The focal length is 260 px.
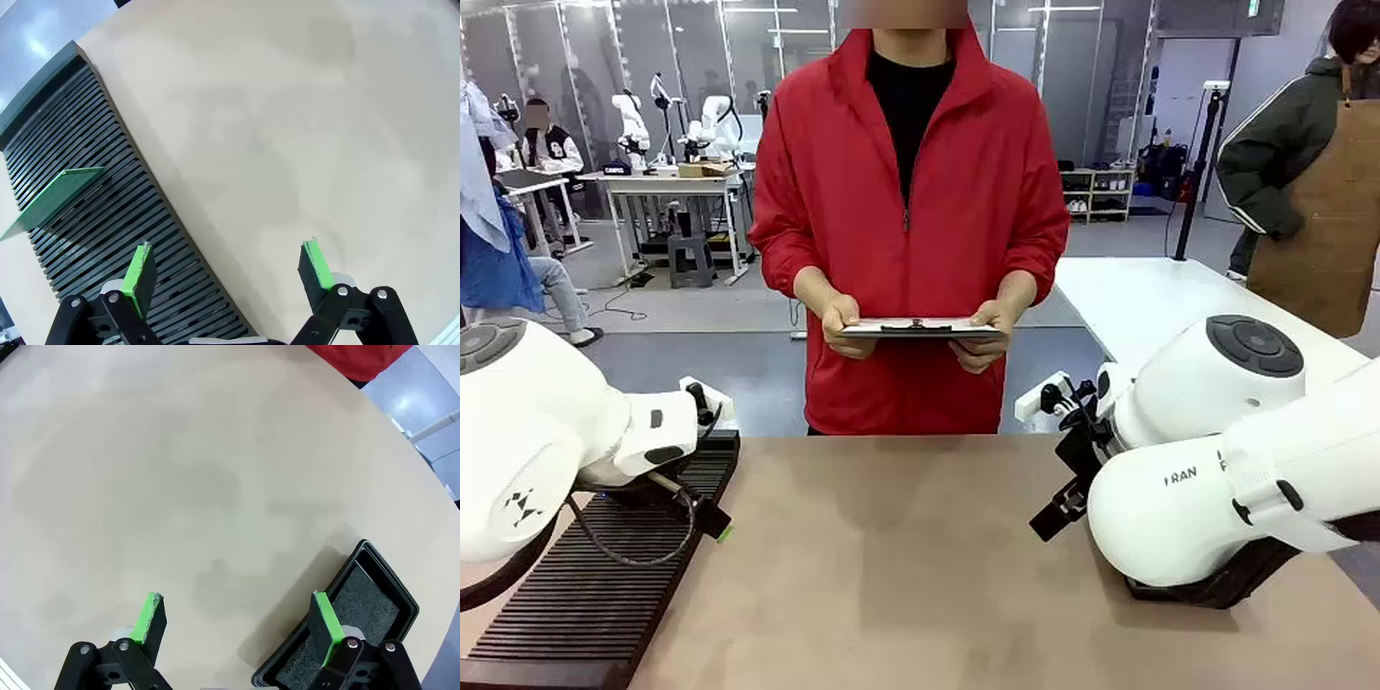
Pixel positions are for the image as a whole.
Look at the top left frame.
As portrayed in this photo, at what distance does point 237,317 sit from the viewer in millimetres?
214

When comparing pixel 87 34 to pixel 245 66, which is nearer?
pixel 245 66

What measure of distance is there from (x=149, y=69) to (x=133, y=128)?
75mm

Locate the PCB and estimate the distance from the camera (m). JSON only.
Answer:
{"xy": [58, 190], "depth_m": 0.197}

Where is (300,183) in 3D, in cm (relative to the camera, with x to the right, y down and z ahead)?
(6.8, 0.7, 24.3)

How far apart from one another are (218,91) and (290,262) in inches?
7.37

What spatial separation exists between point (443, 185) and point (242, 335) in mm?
270

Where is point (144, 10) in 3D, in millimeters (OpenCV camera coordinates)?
(-117, -228, 294)

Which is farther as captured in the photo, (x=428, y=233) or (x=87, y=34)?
(x=87, y=34)

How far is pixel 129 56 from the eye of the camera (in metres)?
0.284

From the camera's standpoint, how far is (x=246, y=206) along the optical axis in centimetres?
24.6

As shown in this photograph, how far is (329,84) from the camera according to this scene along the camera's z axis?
25.3cm

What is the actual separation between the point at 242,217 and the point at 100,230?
0.143 m

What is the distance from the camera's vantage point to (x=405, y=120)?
24.0 cm

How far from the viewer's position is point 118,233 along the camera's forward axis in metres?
0.233

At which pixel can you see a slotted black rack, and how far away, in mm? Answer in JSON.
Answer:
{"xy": [80, 129], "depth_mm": 253}

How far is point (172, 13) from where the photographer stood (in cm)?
28.7

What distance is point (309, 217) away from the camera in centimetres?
23.8

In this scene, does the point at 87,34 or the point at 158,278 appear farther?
the point at 87,34
